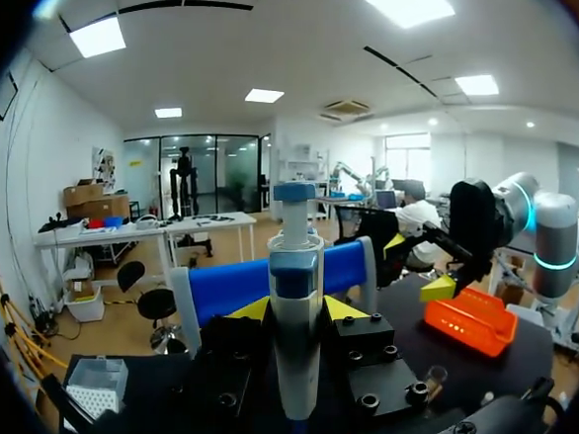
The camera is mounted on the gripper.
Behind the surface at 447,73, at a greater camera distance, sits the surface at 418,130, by 2.8 m.
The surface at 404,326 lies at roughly 0.4 m from the camera.
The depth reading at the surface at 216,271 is 0.2 m.
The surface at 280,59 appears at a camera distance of 2.1 m.
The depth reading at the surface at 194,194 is 2.9 m.
